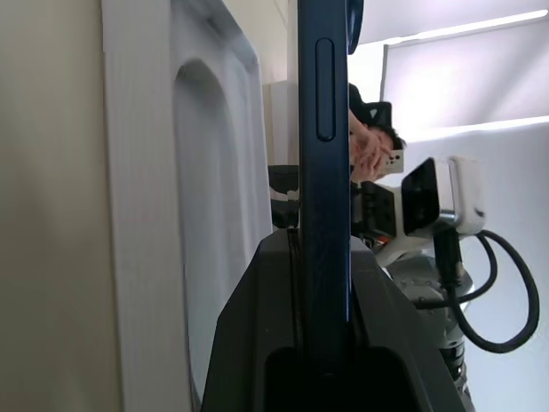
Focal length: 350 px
<question>How far is the spot at (54,182) from where the picture was taken?
A. 15.2 cm
B. 25.9 cm
C. 9.0 cm
D. 44.0 cm</question>
<answer>C.</answer>
<question>Need the farther of the spot at (43,103) and the spot at (393,233) from the camera.
A. the spot at (43,103)
B. the spot at (393,233)</question>
<answer>B.</answer>
<question>Range to the spot at (72,138)?
A. 9.5 cm
B. 4.7 cm</question>
<answer>A.</answer>
<question>Give me the range from the camera to the spot at (59,60).
A. 9.3 cm
B. 18.9 cm</question>
<answer>A.</answer>
<question>Need depth of the spot at (98,271) from the camera.
A. 6.0 cm
B. 9.9 cm
C. 27.5 cm
D. 16.5 cm</question>
<answer>B.</answer>
<question>Find the depth of the spot at (103,283).
A. 3.1 cm
B. 18.0 cm
C. 10.0 cm
D. 5.6 cm</question>
<answer>C.</answer>
